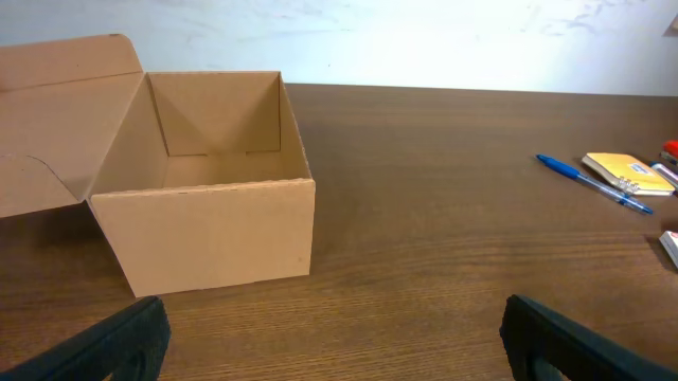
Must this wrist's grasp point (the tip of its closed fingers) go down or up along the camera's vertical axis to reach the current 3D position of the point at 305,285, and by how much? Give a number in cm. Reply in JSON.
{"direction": "down", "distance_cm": 4.4}

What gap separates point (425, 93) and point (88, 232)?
1.791 feet

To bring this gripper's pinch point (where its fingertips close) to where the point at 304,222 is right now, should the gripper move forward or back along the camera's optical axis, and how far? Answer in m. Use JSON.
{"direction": "forward", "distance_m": 0.149}

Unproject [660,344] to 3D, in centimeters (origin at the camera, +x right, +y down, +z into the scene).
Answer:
(26.2, 12.6, 27.9)

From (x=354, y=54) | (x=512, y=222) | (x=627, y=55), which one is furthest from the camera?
(x=627, y=55)

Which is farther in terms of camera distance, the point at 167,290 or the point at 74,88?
the point at 74,88

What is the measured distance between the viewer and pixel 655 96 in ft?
2.547

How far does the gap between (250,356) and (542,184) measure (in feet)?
1.327

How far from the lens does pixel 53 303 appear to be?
24.7cm

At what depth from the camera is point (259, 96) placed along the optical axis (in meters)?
0.372

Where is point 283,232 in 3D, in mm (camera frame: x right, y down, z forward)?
(-41, 29, 246)

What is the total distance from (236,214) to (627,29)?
2.708 ft

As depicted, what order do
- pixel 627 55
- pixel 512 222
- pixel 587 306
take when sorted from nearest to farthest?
pixel 587 306, pixel 512 222, pixel 627 55

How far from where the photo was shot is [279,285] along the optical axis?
0.281m

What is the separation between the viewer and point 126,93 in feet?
0.991

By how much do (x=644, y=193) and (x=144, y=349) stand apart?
0.574 metres

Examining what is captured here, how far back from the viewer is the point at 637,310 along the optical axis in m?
0.303

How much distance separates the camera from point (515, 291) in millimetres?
304

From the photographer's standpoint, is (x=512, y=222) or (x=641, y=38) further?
(x=641, y=38)

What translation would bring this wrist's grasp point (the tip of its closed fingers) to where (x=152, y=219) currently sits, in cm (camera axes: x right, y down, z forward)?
(-11.6, -1.6, 11.7)

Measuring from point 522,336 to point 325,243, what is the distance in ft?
0.800

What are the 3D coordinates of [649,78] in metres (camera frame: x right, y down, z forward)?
(0.677, -0.246, 0.744)

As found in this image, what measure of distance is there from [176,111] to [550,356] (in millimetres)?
381

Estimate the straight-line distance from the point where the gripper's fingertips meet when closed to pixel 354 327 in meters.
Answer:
0.179

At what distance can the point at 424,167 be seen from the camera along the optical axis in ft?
1.450

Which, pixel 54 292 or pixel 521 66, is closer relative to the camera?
pixel 54 292

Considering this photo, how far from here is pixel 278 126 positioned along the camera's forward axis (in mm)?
399
